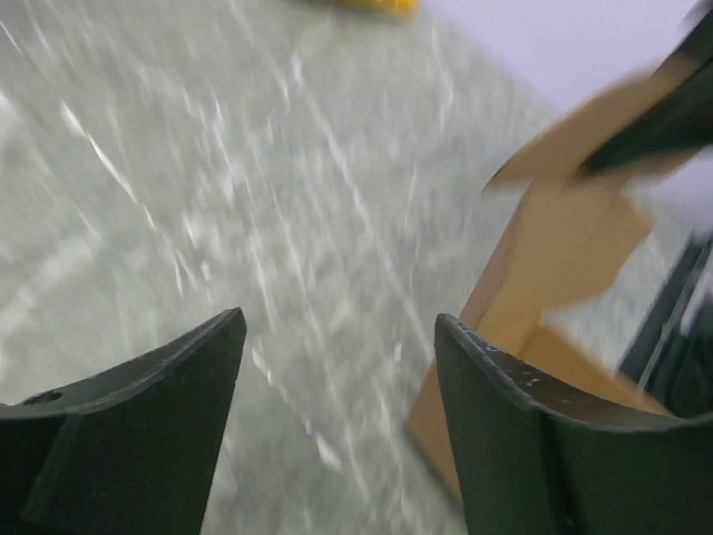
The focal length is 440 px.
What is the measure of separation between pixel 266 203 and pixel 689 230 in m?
0.581

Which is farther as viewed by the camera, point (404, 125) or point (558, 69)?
point (558, 69)

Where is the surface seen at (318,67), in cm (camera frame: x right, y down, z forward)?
(-4.1, -22.6, 48.3)

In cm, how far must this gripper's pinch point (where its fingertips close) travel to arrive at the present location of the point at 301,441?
13.1

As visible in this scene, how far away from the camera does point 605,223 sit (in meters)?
0.242

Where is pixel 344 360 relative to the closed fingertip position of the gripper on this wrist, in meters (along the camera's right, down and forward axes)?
(-0.001, 0.042, 0.140)

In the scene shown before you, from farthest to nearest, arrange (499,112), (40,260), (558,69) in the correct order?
(558,69), (499,112), (40,260)

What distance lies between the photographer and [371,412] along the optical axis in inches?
10.82

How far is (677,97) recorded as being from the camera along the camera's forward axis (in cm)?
15.9

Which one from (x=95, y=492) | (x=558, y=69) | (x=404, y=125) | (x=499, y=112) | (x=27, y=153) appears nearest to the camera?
(x=95, y=492)

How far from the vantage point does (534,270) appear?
0.203 metres

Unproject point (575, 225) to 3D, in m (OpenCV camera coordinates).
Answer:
(0.111, -0.022, 0.219)

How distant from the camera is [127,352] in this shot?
24.3 centimetres

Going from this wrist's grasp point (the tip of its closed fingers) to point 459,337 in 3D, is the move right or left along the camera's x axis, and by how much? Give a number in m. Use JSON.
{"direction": "right", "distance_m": 0.034}

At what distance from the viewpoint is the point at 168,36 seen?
419 millimetres

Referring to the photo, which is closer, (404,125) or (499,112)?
(404,125)

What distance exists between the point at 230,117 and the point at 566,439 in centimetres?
38.9

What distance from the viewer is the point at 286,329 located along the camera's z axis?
0.942 ft

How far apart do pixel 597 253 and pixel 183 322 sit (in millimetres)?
253

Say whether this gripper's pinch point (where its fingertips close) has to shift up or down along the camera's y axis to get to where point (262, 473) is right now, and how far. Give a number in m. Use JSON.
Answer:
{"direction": "down", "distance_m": 0.091}

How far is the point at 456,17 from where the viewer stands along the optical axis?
2.383ft

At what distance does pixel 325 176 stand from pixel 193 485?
311 millimetres

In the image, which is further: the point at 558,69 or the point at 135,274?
the point at 558,69

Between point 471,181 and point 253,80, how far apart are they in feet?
0.804

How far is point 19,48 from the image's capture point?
1.124 feet

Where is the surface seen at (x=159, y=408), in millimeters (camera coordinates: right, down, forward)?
(-39, 27, 86)

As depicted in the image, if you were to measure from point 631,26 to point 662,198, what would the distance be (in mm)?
242
